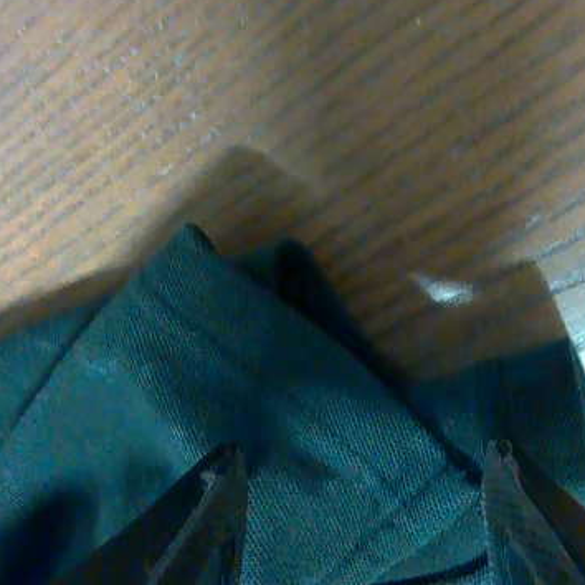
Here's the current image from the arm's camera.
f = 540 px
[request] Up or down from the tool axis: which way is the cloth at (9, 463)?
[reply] Down
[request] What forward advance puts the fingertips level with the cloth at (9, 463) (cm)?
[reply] 3.8 centimeters
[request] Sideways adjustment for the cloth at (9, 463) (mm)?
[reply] Left 96 millimeters
